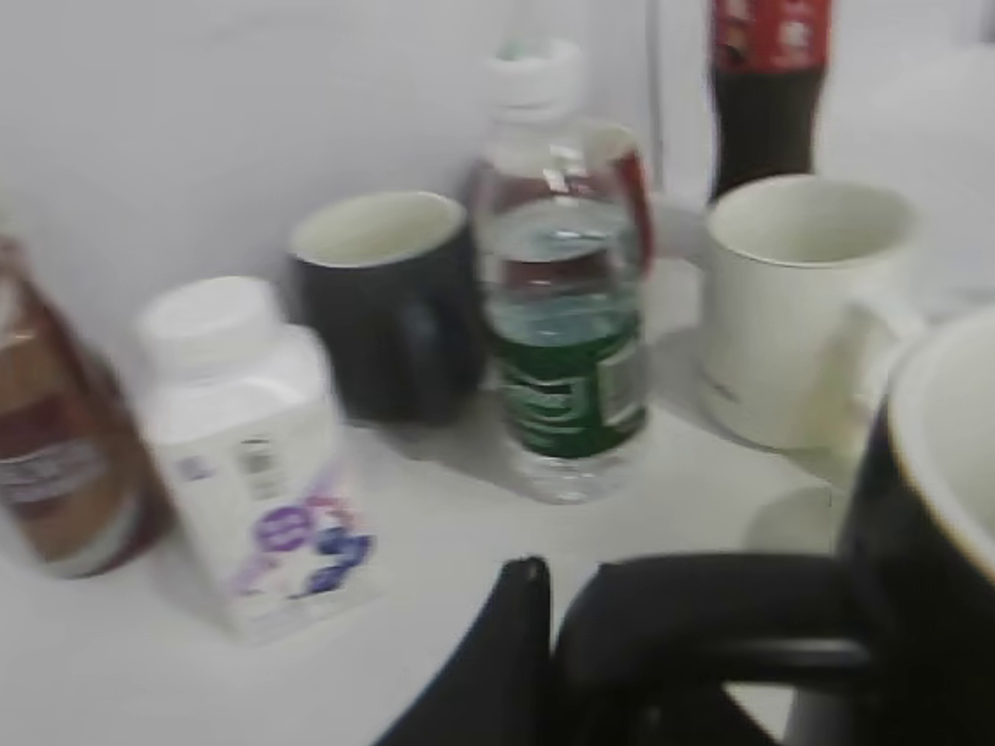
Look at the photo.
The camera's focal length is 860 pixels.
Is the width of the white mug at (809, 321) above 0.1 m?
no
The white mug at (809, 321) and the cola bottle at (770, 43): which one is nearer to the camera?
the white mug
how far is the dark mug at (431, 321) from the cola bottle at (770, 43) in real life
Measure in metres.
approximately 0.213 m
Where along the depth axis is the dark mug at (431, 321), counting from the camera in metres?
approximately 0.355 m
